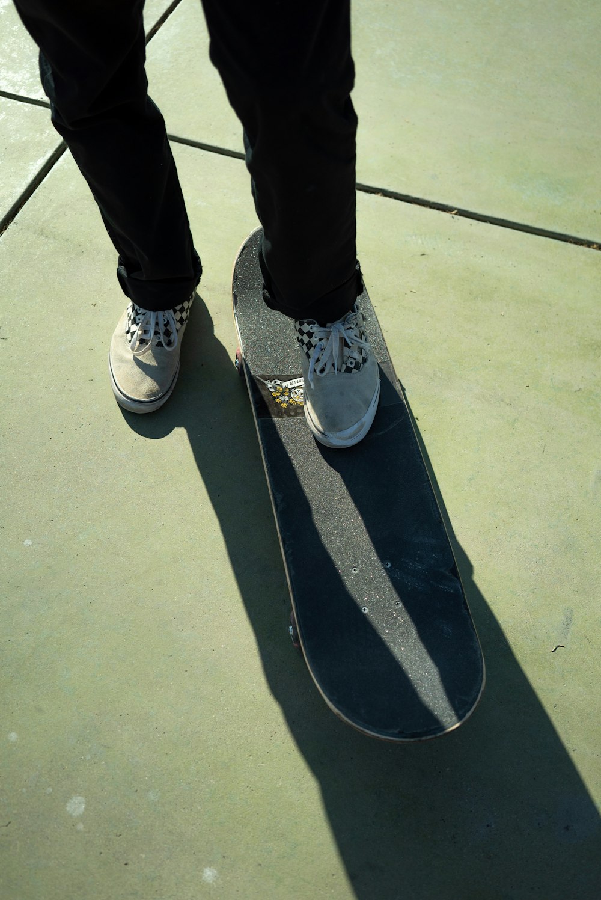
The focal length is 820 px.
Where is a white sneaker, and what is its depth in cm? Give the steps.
Location: (339, 380)
Opposite edges: (334, 322), (345, 446)
Size in pixels = √((345 - 334)² + (446 - 322)²) = 124 px
Physical size ≈ 17.1 cm
Distance from the camera = focal length · physical size / size in pixels = 820 · 17.1 / 124 = 113.1 cm
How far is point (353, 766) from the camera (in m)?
0.995
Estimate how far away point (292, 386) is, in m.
1.182
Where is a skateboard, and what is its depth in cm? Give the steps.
Location: (358, 539)
Opposite edges: (250, 237), (430, 737)
Size in pixels = √((430 - 250)² + (737 - 237)²) = 531 px
Physical size ≈ 67.6 cm
Distance from the camera = focal length · physical size / size in pixels = 820 · 67.6 / 531 = 104.4 cm
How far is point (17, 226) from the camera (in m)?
1.416
